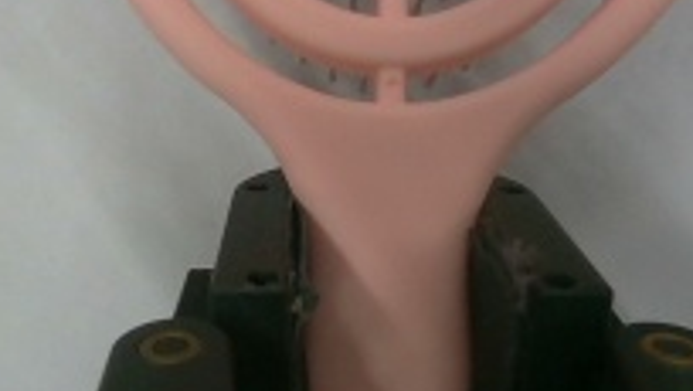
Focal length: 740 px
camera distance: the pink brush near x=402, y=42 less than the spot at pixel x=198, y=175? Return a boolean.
True

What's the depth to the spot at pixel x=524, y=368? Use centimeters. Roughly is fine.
7 cm

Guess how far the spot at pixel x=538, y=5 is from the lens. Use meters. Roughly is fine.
0.07 m

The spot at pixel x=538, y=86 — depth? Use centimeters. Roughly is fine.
7 cm

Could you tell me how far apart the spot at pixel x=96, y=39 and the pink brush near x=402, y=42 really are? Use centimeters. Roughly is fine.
8 cm

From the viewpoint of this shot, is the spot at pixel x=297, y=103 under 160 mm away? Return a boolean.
True

